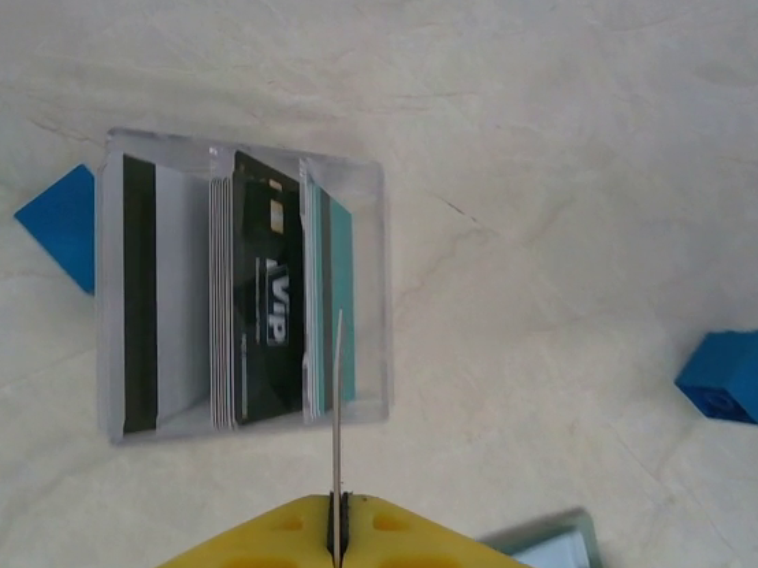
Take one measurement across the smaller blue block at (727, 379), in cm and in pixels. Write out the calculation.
Real size ~ 4.7 cm
Opposite edges: (727, 331), (727, 419)
Apparent size = 419 - 331 = 88 px
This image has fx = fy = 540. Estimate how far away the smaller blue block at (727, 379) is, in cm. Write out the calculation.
Depth = focal length * real size / apparent size = 540 * 4.7 / 88 = 28.8 cm
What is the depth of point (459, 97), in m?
0.27
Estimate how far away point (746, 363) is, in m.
0.27
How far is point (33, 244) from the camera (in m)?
0.22
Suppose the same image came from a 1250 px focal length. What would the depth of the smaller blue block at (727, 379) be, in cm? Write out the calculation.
Depth = focal length * real size / apparent size = 1250 * 4.7 / 88 = 66.8 cm
